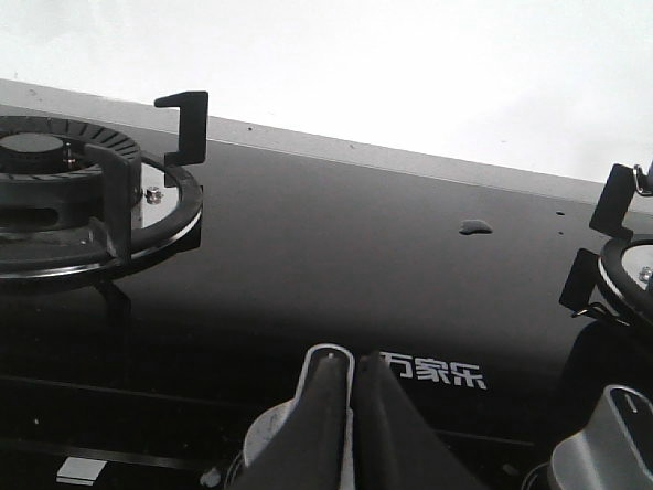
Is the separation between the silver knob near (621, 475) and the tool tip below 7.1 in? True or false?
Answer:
true
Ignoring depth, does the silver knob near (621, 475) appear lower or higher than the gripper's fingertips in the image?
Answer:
lower
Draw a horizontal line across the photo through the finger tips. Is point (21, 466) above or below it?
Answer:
below
